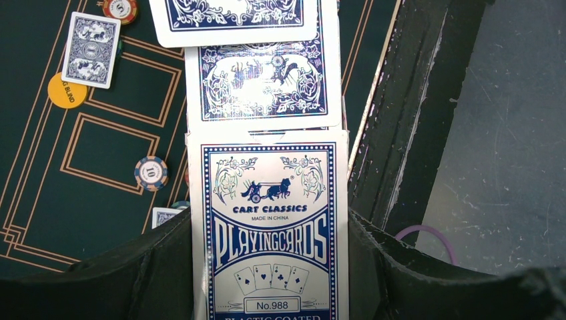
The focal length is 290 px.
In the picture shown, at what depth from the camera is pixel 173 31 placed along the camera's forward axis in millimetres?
110

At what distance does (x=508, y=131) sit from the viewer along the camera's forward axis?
391 millimetres

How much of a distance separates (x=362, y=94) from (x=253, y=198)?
1.028ft

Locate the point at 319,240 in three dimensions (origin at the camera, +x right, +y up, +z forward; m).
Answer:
(0.013, -0.031, 0.115)

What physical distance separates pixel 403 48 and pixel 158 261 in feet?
1.335

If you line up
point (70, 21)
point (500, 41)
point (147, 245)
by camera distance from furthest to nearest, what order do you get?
point (500, 41) > point (70, 21) > point (147, 245)

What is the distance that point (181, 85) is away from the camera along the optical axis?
37.2cm

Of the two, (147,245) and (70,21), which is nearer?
(147,245)

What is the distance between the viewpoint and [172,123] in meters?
0.371

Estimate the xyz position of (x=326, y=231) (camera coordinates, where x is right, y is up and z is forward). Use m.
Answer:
(0.016, -0.028, 0.115)

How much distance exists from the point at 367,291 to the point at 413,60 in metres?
0.421

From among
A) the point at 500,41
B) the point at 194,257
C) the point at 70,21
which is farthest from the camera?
the point at 500,41

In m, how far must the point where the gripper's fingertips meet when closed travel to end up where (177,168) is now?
0.260

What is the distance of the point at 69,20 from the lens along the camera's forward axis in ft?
1.201

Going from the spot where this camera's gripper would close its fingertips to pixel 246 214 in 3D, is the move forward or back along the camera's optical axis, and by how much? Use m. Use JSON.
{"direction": "back", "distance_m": 0.034}

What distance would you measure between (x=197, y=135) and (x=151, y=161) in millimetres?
274

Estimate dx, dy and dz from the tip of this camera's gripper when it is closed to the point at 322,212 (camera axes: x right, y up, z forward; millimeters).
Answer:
(22, 4, -33)

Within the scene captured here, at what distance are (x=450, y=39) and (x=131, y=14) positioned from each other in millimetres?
423

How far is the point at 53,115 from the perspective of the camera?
1.190 feet

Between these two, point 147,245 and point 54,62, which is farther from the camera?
point 54,62

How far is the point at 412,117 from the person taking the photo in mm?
386

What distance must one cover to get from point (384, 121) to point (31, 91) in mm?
459

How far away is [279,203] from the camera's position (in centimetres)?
11.5

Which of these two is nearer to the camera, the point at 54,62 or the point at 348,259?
the point at 348,259

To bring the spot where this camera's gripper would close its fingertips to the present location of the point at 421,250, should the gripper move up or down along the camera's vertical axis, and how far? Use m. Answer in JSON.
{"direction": "down", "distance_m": 0.093}

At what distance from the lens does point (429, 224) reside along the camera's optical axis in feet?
1.253

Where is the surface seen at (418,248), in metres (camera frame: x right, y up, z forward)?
(0.176, -0.115, 0.382)
